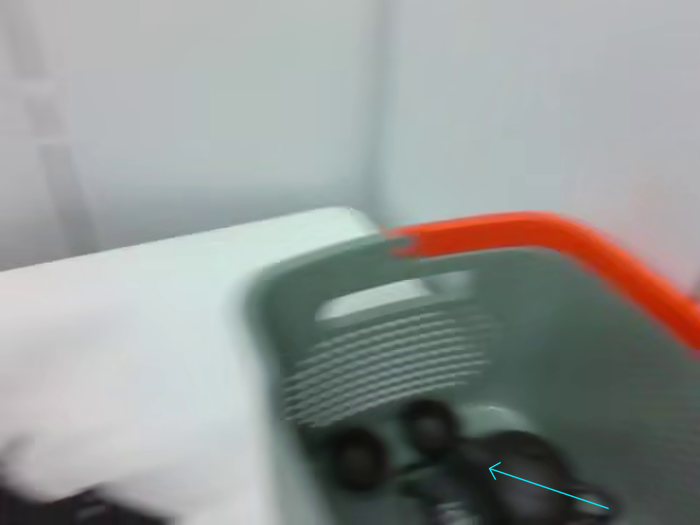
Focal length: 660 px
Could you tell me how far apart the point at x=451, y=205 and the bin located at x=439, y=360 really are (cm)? 22.0
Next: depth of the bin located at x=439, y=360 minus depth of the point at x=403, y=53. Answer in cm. -15.9
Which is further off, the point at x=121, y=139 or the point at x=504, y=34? point at x=121, y=139
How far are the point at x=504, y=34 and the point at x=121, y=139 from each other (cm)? 37.4
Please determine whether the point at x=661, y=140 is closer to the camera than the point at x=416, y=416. Yes.
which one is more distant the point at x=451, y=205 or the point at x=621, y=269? point at x=451, y=205
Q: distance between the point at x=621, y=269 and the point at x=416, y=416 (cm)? 19.4
